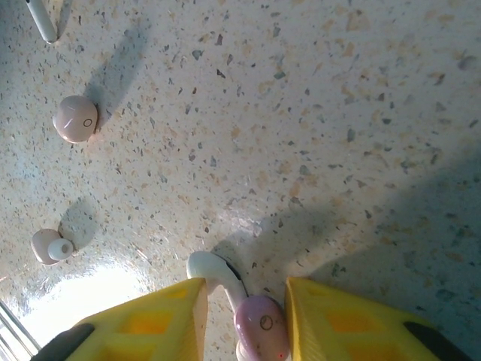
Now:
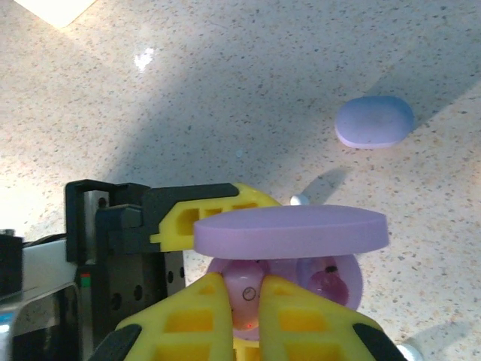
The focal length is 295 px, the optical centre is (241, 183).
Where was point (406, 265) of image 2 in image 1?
[206, 70]
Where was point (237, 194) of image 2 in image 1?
moved
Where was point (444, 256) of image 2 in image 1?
[281, 20]
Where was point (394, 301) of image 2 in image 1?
[191, 157]
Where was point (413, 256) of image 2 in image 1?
[218, 41]
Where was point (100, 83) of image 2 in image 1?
out of view
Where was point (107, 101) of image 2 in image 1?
out of view
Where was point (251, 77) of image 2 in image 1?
out of view
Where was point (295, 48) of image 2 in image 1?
out of view
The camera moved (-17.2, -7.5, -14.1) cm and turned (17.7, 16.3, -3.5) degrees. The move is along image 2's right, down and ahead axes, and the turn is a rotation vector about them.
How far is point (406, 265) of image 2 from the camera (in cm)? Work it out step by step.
Same point in image 1: (206, 70)
Lens distortion: small
Corrected for the turn = (206, 70) rotated by (-17.7, -16.3, 3.5) degrees = (125, 158)
Disparity in x = 125 - 406 = -281 px
Pixels from centre = 125 - 241 = -116 px
Depth = (focal length × move right - pixels from centre × move ahead) / disparity = (295 × (-17.2) - (-116) × (-14.1)) / (-281) = (-5074 - 1635.6) / (-281) = -6709.6 / (-281) = 23.9 cm
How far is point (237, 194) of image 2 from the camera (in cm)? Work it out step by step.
Same point in image 1: it moved, so can't triangulate
Depth ≈ 12.2 cm
